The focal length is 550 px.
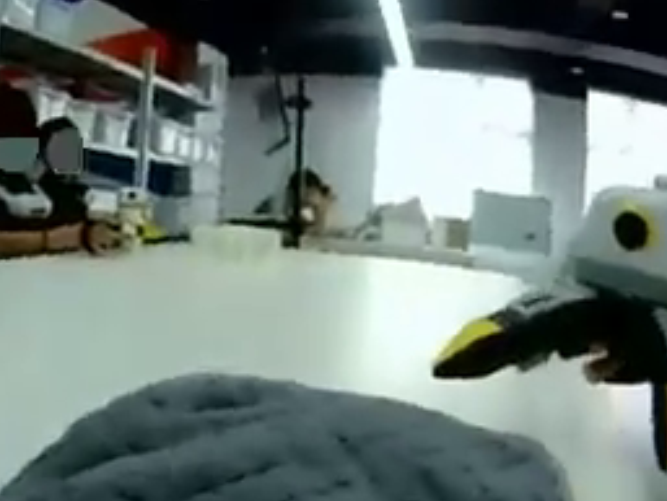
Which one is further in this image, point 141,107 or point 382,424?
point 141,107

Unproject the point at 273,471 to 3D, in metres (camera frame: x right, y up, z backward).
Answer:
(-0.014, -0.055, -0.130)

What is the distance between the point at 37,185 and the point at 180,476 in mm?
1680

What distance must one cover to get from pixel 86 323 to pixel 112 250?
77.8 centimetres

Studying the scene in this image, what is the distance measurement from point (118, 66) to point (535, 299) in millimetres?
3445

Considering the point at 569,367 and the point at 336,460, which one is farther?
the point at 569,367

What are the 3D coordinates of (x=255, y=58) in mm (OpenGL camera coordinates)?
(-787, 2162, -5885)

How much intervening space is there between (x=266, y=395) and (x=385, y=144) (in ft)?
19.744

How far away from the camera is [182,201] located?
4.592m

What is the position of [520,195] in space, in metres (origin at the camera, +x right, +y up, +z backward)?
(1.954, 0.604, -5.515)

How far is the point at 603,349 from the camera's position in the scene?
33.2cm

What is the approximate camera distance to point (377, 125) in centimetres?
605.0

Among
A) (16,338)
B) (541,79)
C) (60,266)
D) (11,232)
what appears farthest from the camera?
(541,79)

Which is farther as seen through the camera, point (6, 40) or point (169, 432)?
point (6, 40)

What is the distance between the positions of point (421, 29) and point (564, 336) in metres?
5.454

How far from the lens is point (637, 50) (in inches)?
180.52

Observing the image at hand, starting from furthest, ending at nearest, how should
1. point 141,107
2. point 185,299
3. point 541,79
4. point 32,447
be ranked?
1. point 541,79
2. point 141,107
3. point 185,299
4. point 32,447

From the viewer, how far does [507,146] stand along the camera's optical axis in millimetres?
5779

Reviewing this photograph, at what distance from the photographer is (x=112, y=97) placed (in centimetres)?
386.6

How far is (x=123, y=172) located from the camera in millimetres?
3850

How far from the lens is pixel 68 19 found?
2758 mm

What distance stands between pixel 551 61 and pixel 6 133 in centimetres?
551.9

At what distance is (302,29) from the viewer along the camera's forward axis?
5.288 metres
